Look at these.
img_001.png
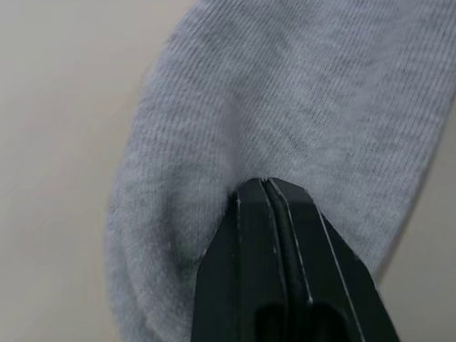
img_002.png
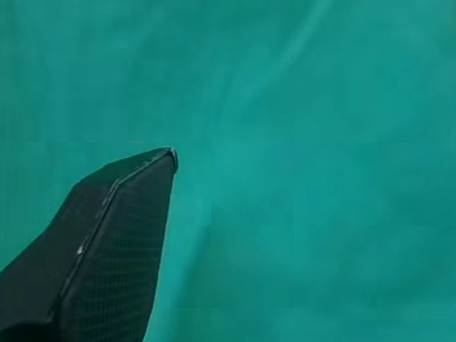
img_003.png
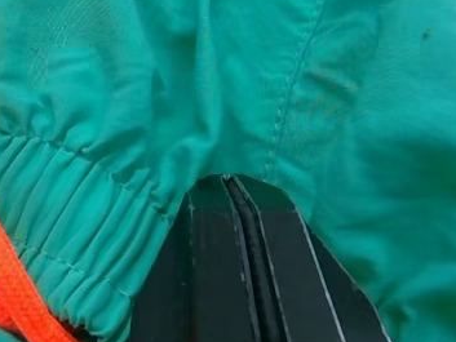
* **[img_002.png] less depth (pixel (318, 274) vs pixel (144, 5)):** Pixel (318, 274).
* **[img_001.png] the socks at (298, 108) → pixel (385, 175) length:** 2.8 cm.
